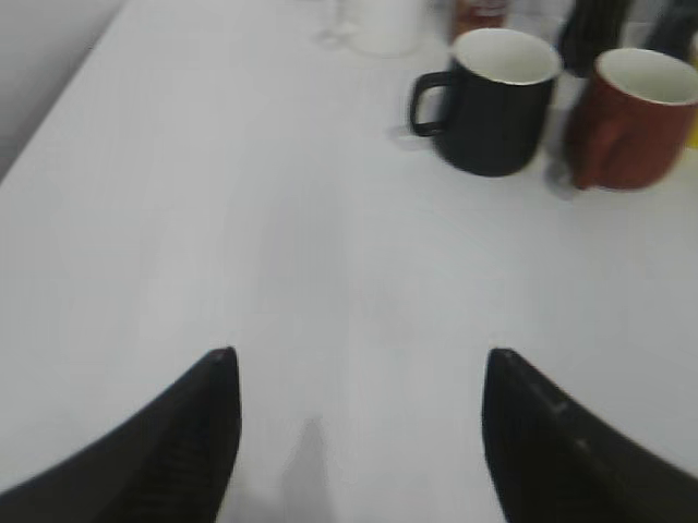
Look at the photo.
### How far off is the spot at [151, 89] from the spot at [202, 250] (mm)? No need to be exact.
roughly 209 millimetres

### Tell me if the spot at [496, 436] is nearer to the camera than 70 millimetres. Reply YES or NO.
NO

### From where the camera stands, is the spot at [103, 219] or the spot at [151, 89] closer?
the spot at [103, 219]

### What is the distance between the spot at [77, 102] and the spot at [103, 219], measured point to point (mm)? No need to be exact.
roughly 155 millimetres

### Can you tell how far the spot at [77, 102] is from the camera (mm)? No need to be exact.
roughly 482 millimetres

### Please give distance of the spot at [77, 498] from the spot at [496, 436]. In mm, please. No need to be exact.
roughly 76 millimetres

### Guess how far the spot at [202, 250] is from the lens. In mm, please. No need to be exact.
roughly 376 millimetres

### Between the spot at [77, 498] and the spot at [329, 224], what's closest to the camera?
the spot at [77, 498]

